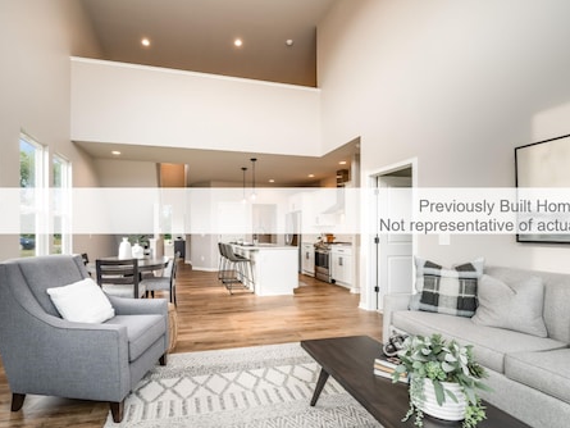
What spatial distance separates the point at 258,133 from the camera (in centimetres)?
568

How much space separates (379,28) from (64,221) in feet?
18.0

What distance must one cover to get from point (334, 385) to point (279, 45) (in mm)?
6744

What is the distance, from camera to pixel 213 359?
110 inches

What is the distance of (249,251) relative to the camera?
6000 mm

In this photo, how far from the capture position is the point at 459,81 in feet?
11.4

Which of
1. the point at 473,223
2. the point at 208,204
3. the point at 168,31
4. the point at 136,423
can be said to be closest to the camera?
the point at 136,423

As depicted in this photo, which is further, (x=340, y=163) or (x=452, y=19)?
(x=340, y=163)

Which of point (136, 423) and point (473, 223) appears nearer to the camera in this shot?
point (136, 423)

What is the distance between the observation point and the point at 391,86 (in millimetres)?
4407

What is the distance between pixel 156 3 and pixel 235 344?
583cm

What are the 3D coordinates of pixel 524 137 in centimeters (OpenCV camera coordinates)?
(192, -63, 290)

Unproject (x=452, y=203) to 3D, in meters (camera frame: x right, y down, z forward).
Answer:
(1.68, -0.11, 3.54)

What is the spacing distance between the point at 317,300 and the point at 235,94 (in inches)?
149

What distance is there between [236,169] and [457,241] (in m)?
5.20

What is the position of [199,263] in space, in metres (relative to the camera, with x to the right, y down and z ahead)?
(-2.57, 1.45, 9.09)

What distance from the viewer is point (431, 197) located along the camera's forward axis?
3801 mm

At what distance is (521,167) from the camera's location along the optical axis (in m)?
2.89

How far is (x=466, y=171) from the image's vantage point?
3.39 metres

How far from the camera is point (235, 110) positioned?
18.2ft

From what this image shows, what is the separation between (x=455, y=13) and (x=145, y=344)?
13.9ft

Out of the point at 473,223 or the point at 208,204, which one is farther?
the point at 208,204

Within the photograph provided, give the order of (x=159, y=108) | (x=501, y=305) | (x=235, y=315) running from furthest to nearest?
(x=159, y=108) > (x=235, y=315) > (x=501, y=305)
